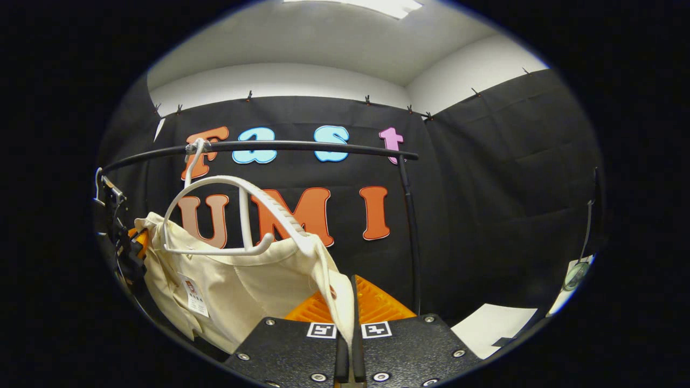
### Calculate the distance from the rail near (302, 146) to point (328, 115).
809 millimeters

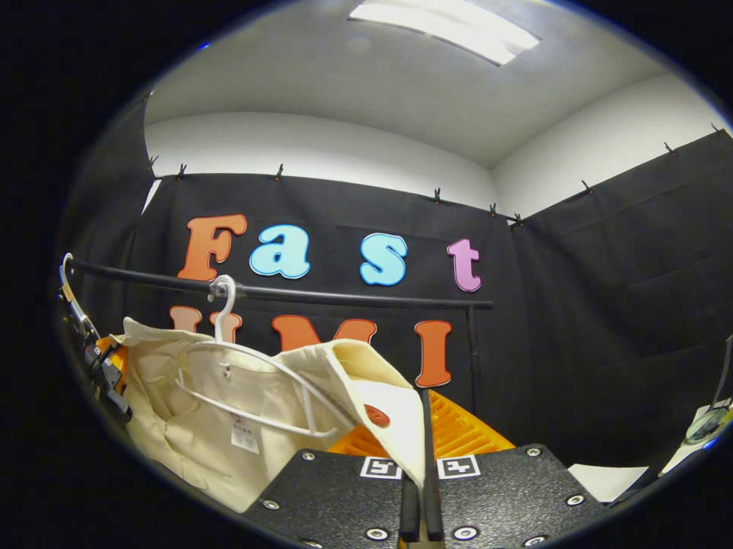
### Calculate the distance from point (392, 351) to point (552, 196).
1806 millimeters

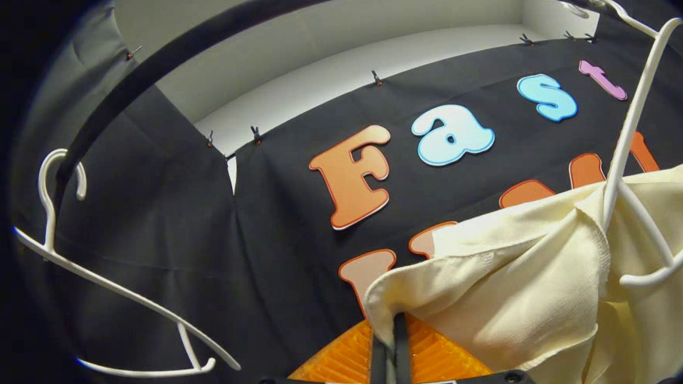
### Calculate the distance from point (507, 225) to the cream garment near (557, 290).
80 millimeters

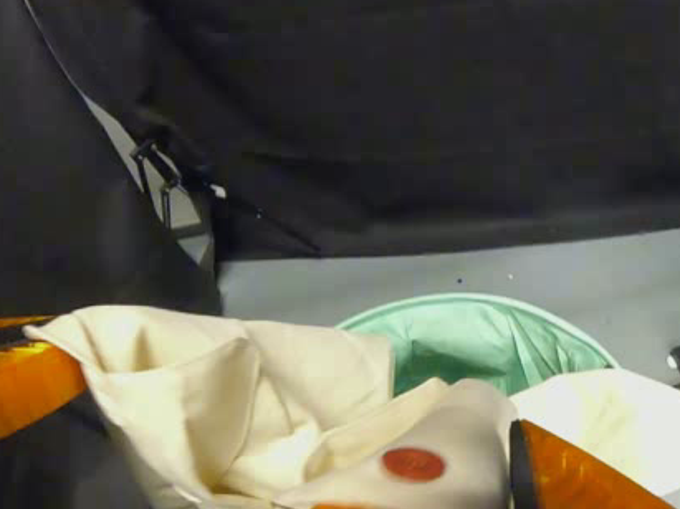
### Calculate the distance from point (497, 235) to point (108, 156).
877 millimeters

